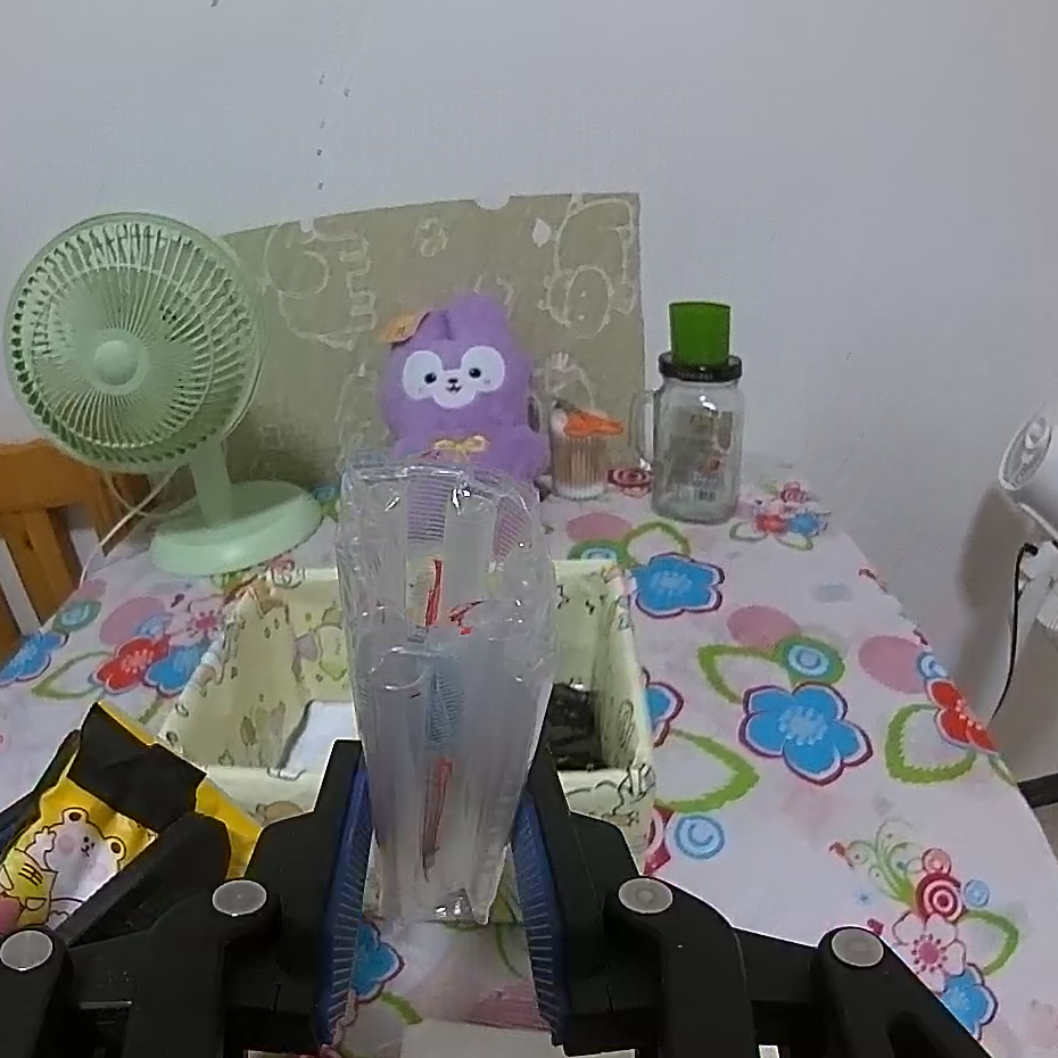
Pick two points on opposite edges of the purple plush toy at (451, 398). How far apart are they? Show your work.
Real size ~ 13.3 cm
Endpoints: (382, 413), (528, 382)
Apparent size = sqrt((528 - 382)**2 + (413 - 382)**2) = 149 px
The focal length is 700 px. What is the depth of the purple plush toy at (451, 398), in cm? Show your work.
Distance from the camera = focal length * real size / apparent size = 700 * 13.3 / 149 = 62.5 cm
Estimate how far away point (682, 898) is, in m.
0.077
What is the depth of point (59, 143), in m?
0.562
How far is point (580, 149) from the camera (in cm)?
55.2
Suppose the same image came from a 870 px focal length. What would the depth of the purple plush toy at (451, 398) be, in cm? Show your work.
Distance from the camera = focal length * real size / apparent size = 870 * 13.3 / 149 = 77.7 cm
